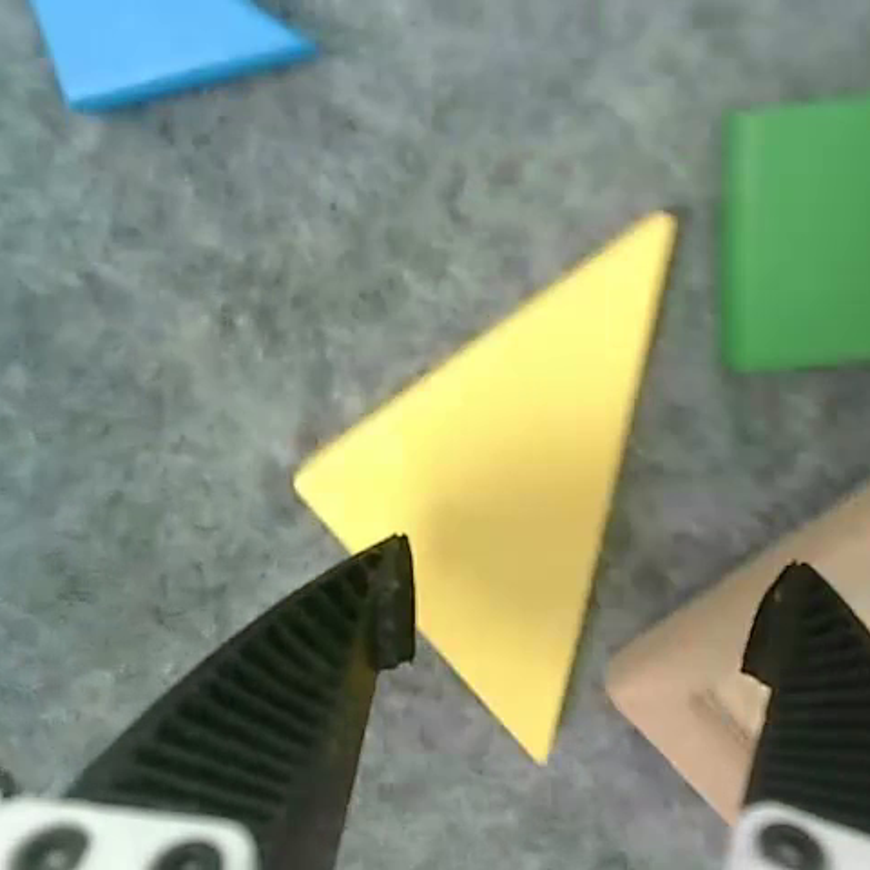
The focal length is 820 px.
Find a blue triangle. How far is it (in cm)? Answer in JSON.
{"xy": [162, 44], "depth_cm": 11.7}
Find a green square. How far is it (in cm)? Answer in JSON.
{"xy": [860, 225], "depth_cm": 12.4}
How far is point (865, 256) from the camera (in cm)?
12.6
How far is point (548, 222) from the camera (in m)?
0.135
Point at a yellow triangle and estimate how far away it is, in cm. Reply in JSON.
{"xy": [497, 472], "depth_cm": 14.7}
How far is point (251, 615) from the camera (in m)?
0.160
